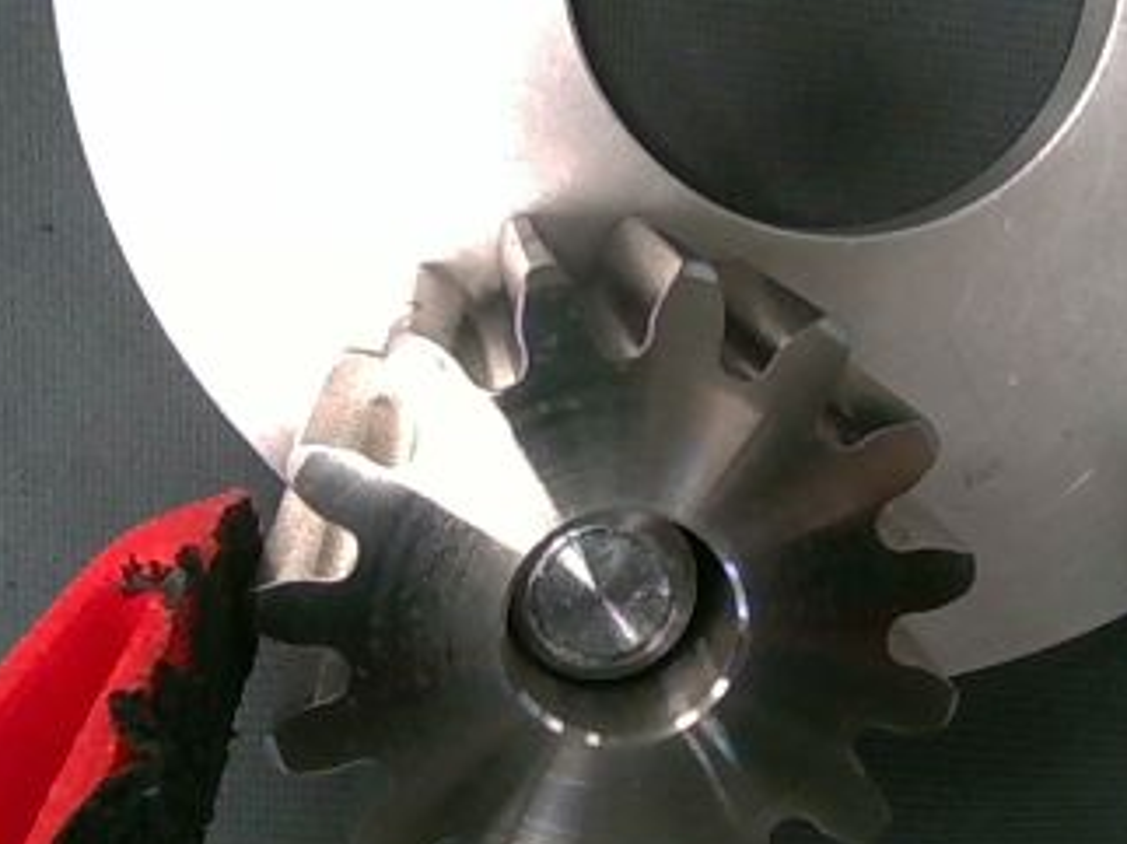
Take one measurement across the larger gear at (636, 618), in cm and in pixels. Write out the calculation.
Actual size ≈ 4.4 cm
Endpoints: (306, 433), (855, 742)
Apparent size = √((855 - 306)² + (742 - 433)²) = 630 px
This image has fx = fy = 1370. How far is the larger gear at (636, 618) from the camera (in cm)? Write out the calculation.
Distance = focal length × actual size / apparent size = 1370 × 4.4 / 630 = 9.6 cm
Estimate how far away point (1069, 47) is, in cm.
13.7
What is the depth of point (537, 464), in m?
0.09
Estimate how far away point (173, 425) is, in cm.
13.0
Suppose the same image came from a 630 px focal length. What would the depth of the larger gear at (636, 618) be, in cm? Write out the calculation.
Distance = focal length × actual size / apparent size = 630 × 4.4 / 630 = 4.4 cm
